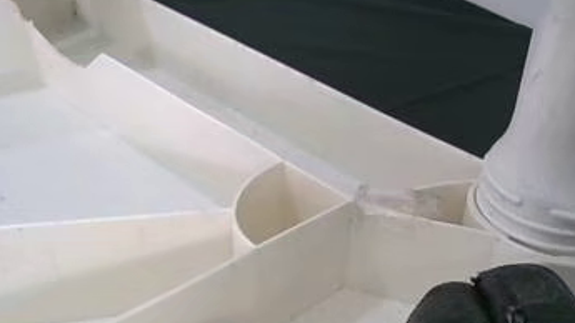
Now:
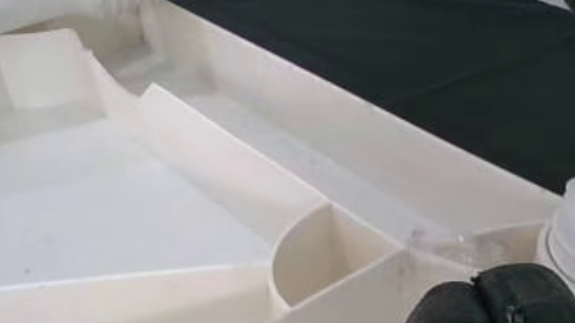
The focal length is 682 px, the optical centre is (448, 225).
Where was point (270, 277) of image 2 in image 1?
[234, 221]
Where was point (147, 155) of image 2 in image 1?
[92, 123]
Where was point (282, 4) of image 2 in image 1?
out of view
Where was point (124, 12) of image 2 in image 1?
out of view
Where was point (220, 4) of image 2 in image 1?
out of view
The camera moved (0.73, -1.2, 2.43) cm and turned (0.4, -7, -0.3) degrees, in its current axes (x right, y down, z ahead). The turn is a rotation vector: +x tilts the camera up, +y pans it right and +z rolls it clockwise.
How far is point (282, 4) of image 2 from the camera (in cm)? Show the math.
Match in image 1: out of view, so can't triangulate
Depth ≈ 42.6 cm
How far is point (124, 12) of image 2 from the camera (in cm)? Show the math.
Match in image 1: out of view, so can't triangulate
Depth ≈ 30.3 cm
